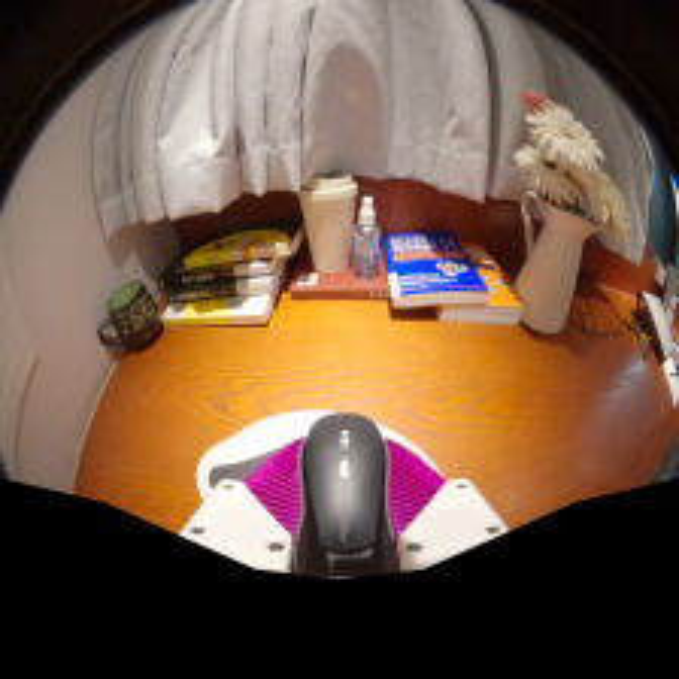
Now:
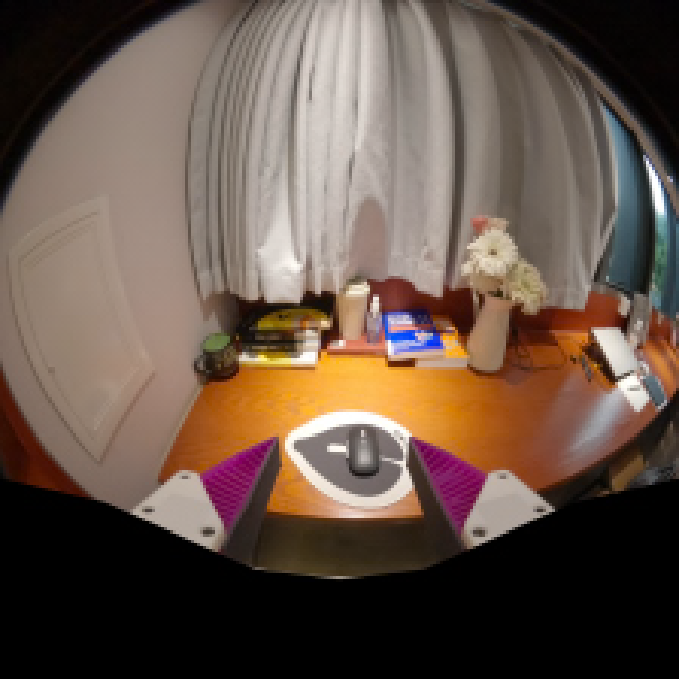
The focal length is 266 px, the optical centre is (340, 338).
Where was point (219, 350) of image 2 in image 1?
[124, 307]
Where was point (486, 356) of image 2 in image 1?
[547, 308]
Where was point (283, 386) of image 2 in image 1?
[212, 358]
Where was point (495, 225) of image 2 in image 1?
[557, 108]
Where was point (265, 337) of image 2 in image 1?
[193, 280]
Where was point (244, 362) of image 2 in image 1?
[168, 320]
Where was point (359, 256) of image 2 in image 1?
[333, 133]
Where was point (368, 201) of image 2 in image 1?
[344, 48]
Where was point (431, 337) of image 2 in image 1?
[465, 271]
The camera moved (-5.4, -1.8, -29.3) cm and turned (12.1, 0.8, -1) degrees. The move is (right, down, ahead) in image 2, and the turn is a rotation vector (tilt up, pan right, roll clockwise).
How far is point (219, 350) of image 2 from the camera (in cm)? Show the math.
Same point in image 1: (124, 307)
Lens distortion: too large to triangulate
Depth by eye ~ 60.0 cm
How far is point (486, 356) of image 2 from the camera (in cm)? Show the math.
Same point in image 1: (547, 308)
Lens distortion: too large to triangulate
Depth by eye ~ 62.9 cm
